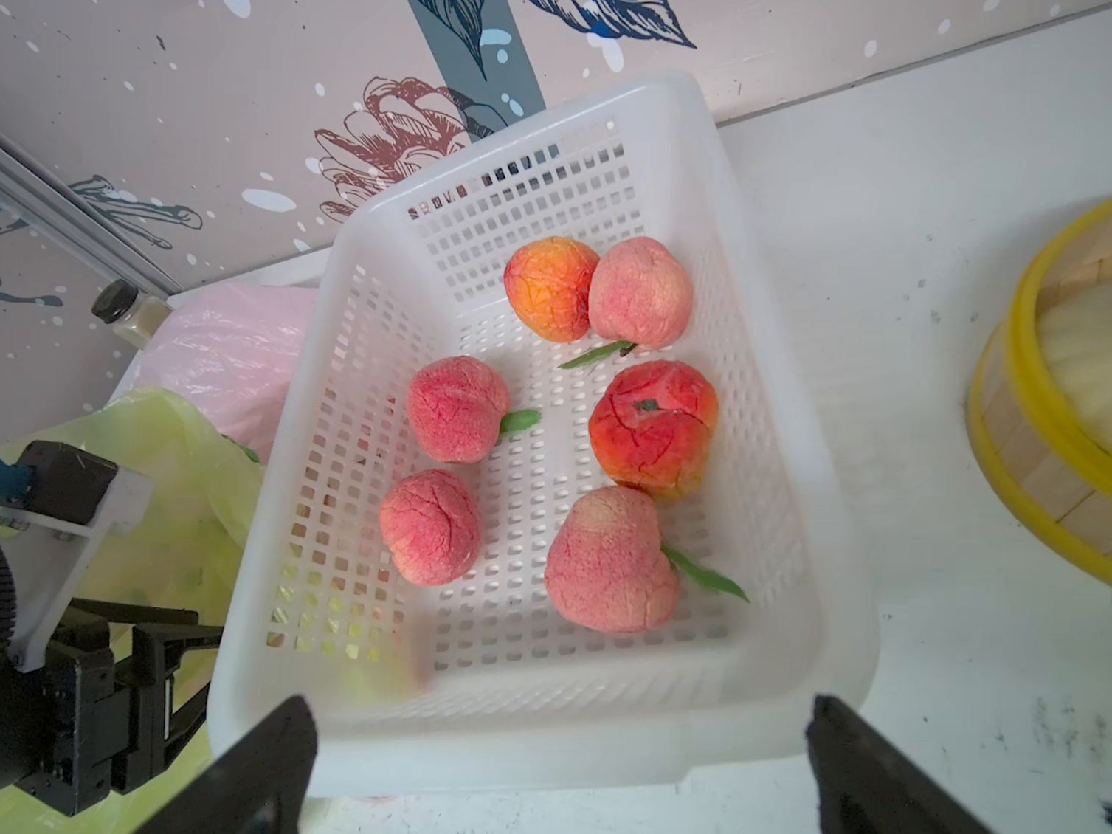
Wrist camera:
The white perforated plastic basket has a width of twenty-six centimetres.
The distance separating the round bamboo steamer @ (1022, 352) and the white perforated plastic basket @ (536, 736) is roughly twenty-three centimetres.
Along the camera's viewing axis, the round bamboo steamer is twenty centimetres out.
